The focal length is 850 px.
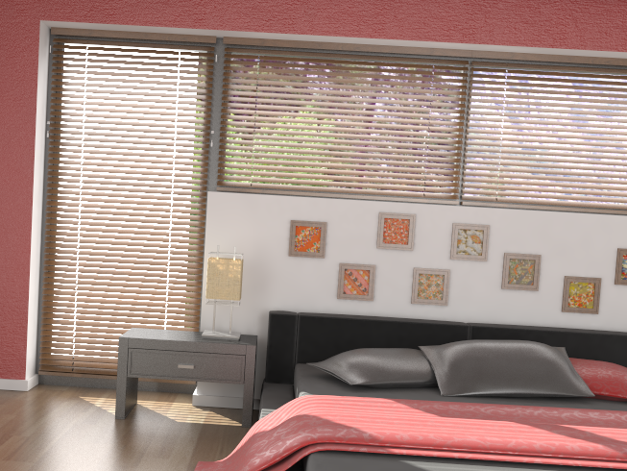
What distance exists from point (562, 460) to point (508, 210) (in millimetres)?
2181

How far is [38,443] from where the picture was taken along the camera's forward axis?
12.1ft

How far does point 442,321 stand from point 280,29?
1841mm

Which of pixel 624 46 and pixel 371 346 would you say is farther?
pixel 624 46

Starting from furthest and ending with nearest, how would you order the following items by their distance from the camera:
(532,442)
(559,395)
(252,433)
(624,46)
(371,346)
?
(624,46) > (371,346) > (559,395) > (252,433) > (532,442)

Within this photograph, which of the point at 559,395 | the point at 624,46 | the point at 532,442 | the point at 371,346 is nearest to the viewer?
the point at 532,442

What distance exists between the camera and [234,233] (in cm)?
471

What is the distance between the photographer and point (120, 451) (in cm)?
367

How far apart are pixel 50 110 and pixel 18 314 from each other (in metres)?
1.22

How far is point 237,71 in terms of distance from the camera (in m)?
5.04

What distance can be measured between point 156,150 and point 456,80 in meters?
1.79

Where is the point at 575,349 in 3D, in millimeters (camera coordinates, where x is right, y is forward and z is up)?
(1391, 4616, -608)

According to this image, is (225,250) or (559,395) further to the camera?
(225,250)

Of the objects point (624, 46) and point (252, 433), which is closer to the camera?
point (252, 433)

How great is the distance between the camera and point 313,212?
473 cm

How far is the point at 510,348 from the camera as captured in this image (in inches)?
161

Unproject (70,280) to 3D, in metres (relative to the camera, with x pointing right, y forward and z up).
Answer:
(-1.44, 4.96, -0.26)

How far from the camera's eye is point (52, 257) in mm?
4943

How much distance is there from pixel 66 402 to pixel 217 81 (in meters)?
2.03

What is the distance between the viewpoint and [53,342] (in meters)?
4.97

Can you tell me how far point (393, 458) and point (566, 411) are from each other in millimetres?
1103

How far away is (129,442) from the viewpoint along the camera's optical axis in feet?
12.6

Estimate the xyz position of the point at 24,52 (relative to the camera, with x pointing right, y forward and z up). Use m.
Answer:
(-1.62, 4.75, 1.03)
